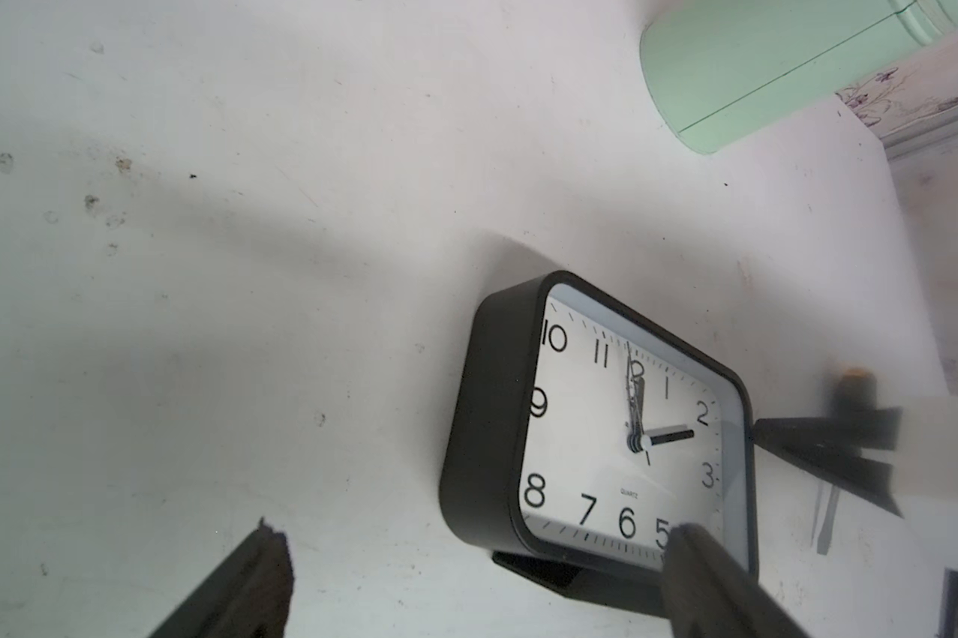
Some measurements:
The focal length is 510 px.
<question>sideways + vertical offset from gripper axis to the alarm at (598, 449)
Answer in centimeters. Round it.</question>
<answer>Move 5 cm right and 7 cm down.</answer>
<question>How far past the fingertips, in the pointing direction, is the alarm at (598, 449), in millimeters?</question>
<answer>87 mm from the fingertips.</answer>
